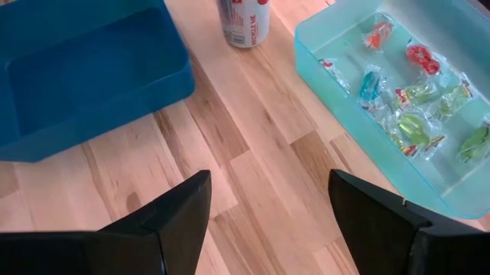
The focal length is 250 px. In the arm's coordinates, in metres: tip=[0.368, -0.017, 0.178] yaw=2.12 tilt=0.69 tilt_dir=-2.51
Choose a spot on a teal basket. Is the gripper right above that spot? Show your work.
Teal basket: at (445, 184)
Going straight down, the gripper lands at: (270, 206)
Error right in the picture ≈ 0.203 m
Error up in the picture ≈ 0.023 m
Picture right, in the arm's axes = (cos(yaw), sin(yaw)) = (cos(2.12), sin(2.12)) = (-0.522, 0.853)
Picture up, in the arm's axes = (-sin(yaw), cos(yaw)) = (-0.853, -0.522)
Move = error right · picture right + error up · picture up = 0.203 · (-0.522, 0.853) + 0.023 · (-0.853, -0.522) = (-0.126, 0.161) m
Goal = tip + move = (0.368, -0.017) + (-0.126, 0.161) = (0.242, 0.144) m
Length of the move = √((-0.126)² + 0.161²) = 0.204 m
Lined up (within 0.02 m)? 0.204 ≥ 0.02, so no
